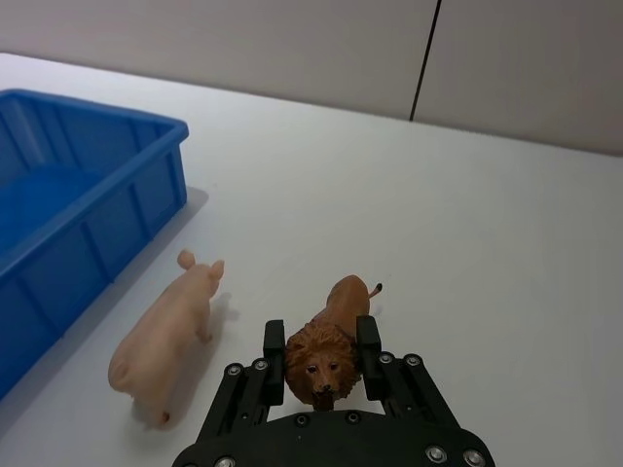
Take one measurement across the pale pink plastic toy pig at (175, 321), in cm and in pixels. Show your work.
Physical size ≈ 8.2 cm
Edge pixels: (134, 399), (205, 265)
Size in the image = √((205 − 134)² + (399 − 265)²) = 152 px
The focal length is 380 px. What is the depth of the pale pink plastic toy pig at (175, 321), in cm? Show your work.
Distance = focal length × physical size ÷ size in the image = 380 × 8.2 ÷ 152 = 20.5 cm
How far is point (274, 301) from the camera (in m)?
0.271
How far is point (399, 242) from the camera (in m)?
0.326
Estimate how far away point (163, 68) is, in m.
0.551
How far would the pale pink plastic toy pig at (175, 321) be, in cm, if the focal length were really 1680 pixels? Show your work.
Distance = focal length × physical size ÷ size in the image = 1680 × 8.2 ÷ 152 = 90.6 cm
